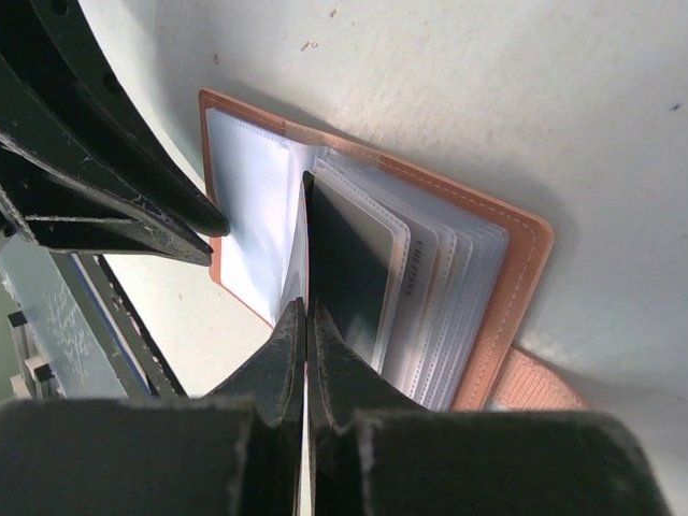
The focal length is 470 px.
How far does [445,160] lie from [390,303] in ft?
0.148

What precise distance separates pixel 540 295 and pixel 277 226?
10.1 centimetres

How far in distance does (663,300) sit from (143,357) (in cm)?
38.4

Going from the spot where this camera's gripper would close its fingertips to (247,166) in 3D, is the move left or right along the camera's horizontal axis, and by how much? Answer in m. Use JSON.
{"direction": "left", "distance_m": 0.028}

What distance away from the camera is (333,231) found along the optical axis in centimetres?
15.2

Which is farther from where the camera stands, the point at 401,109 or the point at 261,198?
the point at 261,198

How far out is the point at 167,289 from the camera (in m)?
0.315

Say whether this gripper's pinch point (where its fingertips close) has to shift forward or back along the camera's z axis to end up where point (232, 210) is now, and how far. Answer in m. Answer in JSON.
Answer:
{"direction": "forward", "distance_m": 0.062}

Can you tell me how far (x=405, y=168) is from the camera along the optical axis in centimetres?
14.6

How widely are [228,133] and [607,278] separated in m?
0.147

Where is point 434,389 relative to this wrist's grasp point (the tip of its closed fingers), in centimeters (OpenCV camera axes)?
(4.1, 2.5, 0.1)

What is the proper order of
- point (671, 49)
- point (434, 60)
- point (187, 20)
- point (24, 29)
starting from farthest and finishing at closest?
point (187, 20) > point (24, 29) > point (434, 60) > point (671, 49)

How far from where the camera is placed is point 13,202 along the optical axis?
17.9cm

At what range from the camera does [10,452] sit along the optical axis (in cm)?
2.9

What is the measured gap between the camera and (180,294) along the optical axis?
0.302m

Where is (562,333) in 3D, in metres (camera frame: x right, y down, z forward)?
(0.060, 0.021, 0.131)

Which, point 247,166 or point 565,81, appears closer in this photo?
point 565,81

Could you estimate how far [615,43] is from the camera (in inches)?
4.03

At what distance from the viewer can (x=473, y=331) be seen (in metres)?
0.141

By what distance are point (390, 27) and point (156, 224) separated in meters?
0.119

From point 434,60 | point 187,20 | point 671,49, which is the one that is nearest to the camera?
point 671,49

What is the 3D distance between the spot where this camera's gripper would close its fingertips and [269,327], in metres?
0.093

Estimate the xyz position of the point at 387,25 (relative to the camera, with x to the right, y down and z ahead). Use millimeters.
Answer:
(13, -69, 137)

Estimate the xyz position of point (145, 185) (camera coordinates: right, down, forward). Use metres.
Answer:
(-0.087, -0.032, 0.197)

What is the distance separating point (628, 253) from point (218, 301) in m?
0.208

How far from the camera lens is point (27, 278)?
0.671 meters

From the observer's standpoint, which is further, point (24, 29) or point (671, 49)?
point (24, 29)
